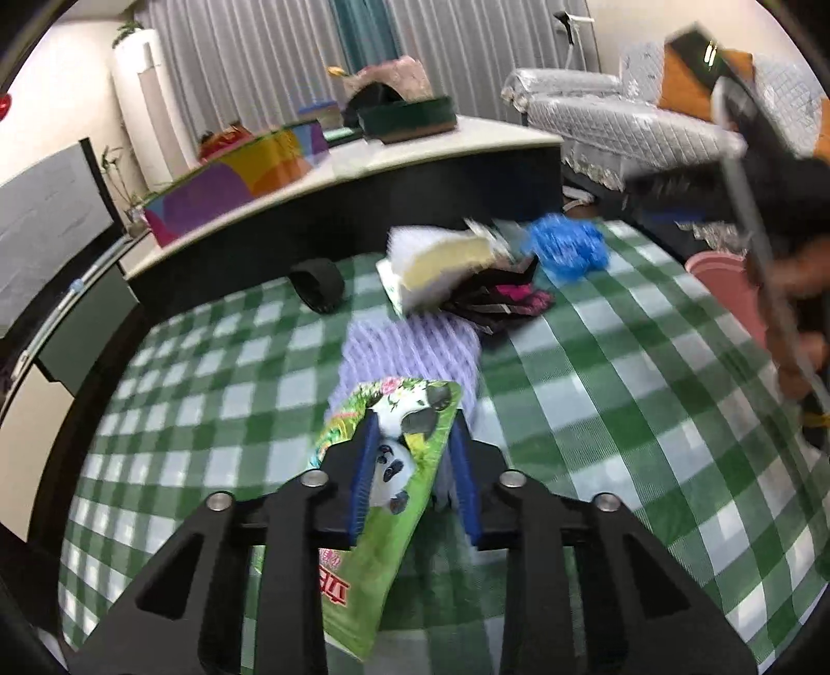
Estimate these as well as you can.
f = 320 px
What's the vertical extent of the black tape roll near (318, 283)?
4.0cm
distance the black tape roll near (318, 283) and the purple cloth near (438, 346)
13.3cm
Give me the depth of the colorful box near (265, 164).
29.4cm
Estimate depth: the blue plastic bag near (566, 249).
24.6cm
